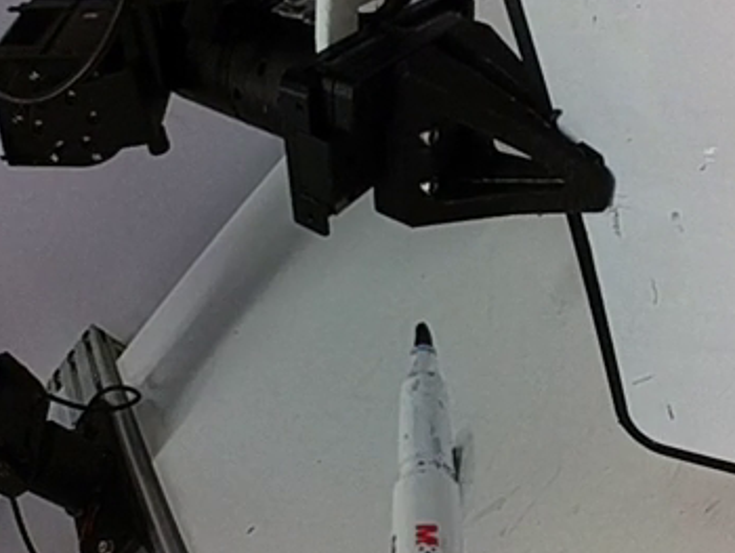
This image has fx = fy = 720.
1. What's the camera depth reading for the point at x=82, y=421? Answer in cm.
65 centimetres
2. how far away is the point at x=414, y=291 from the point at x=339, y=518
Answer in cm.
16 centimetres
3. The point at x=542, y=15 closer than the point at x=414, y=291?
yep
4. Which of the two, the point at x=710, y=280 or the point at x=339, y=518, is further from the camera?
the point at x=339, y=518
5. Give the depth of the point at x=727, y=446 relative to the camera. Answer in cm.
24 centimetres
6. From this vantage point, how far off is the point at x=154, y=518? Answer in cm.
52 centimetres
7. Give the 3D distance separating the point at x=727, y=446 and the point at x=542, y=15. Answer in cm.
17 centimetres
